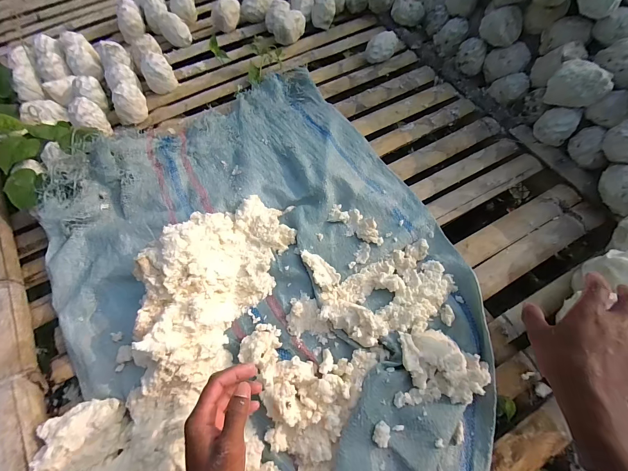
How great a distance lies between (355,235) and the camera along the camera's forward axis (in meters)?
0.541

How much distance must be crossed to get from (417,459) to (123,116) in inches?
33.13

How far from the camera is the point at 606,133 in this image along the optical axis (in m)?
0.513

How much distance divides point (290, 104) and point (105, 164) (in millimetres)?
396

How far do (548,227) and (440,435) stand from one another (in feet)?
1.351

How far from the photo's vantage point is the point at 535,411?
1.403 ft

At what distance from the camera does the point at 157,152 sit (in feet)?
1.954

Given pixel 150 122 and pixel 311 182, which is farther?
pixel 150 122

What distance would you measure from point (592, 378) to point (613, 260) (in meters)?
0.243

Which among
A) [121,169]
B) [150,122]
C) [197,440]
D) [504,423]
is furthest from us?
[150,122]

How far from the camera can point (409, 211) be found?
553 millimetres

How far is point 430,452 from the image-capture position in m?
0.385

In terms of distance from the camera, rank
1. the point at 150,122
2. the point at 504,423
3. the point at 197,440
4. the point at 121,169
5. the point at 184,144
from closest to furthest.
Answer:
the point at 197,440 < the point at 504,423 < the point at 121,169 < the point at 184,144 < the point at 150,122

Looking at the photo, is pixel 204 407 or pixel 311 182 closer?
pixel 204 407

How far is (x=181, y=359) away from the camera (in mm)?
420

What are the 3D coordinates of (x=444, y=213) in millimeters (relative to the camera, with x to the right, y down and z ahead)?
(253, -43, 562)

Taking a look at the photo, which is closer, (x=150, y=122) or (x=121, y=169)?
(x=121, y=169)

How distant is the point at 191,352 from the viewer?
431mm

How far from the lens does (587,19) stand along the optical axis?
55.4cm

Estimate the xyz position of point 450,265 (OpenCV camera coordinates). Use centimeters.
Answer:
(23.3, 5.1, 49.6)

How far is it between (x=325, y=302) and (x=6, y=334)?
0.488 m

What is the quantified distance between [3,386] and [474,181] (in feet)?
2.773

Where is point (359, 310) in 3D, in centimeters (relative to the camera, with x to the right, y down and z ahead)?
(6.9, 11.5, 44.5)
